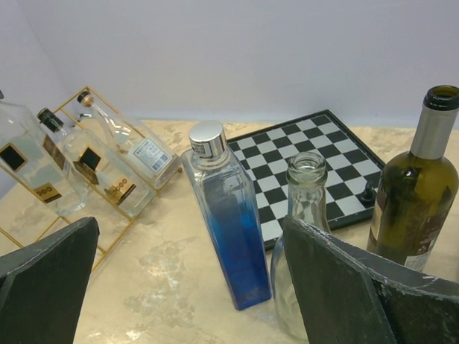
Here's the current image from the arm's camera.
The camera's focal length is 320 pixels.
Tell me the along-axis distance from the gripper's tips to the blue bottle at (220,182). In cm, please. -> ~13.3 centimetres
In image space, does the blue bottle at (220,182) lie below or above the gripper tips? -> Above
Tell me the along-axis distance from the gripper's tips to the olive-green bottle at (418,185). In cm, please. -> ~14.7 centimetres
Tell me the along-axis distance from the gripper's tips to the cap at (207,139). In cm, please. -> ~14.9 centimetres
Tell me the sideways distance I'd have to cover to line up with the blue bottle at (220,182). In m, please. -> 0.031 metres right
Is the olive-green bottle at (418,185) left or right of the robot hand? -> Right
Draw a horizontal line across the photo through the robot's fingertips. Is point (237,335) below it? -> Yes
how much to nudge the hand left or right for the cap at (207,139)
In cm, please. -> 1.7 centimetres right
